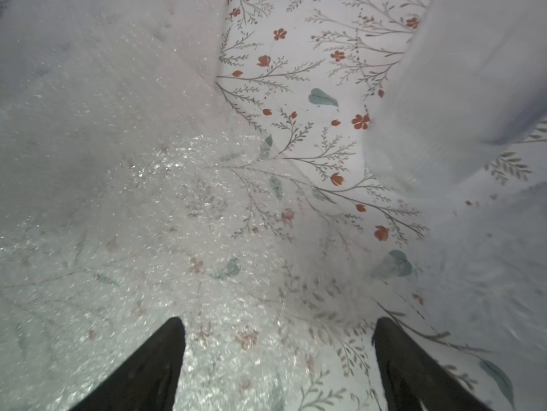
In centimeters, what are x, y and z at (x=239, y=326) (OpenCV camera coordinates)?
(-2.6, 8.7, 18.1)

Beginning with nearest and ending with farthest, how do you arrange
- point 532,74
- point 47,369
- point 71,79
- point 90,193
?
1. point 532,74
2. point 47,369
3. point 90,193
4. point 71,79

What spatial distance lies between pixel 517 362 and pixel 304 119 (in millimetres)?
235

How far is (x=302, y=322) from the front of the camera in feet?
0.575

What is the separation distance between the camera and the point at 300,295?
181 millimetres

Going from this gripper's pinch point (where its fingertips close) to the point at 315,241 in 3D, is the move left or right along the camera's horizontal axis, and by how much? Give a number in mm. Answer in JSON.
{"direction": "right", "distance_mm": 32}

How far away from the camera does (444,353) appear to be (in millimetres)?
157

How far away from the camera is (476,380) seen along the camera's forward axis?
150 mm

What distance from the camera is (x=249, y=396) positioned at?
16.7 centimetres

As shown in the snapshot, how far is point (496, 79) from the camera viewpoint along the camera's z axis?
0.103 m

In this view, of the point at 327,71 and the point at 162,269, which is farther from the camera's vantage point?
the point at 327,71

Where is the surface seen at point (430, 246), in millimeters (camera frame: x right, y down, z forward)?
(125, 30, 178)

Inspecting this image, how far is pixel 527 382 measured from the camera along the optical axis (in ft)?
0.479

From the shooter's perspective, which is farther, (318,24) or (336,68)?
(318,24)

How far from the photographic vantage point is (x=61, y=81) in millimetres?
292

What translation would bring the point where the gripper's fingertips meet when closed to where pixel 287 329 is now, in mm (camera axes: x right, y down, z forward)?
(7, 39, 79)

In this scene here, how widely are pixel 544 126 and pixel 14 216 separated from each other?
510mm

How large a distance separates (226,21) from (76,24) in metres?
0.217

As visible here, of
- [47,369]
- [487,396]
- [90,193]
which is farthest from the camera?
[90,193]

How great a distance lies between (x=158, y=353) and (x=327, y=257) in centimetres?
13.7

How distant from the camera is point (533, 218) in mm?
173

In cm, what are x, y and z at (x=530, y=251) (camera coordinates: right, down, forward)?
(19.4, 3.3, 16.7)

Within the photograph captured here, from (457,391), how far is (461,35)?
130 millimetres

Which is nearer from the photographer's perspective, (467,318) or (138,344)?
(467,318)

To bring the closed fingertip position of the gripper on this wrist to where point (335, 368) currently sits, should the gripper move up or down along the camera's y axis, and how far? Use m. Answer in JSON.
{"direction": "down", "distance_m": 0.059}

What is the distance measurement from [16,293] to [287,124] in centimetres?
28.9

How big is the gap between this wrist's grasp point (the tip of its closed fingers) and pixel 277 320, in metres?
0.089
